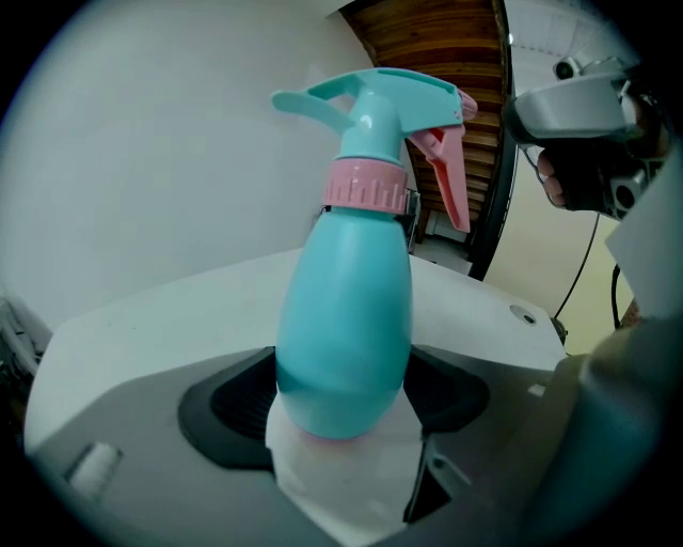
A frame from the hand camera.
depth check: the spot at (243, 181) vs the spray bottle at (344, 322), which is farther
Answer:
spot at (243, 181)
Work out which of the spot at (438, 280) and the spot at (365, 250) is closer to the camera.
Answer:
spot at (365, 250)
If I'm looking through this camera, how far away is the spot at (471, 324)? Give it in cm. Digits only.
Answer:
19.1
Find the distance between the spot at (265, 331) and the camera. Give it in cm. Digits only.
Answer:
16.5
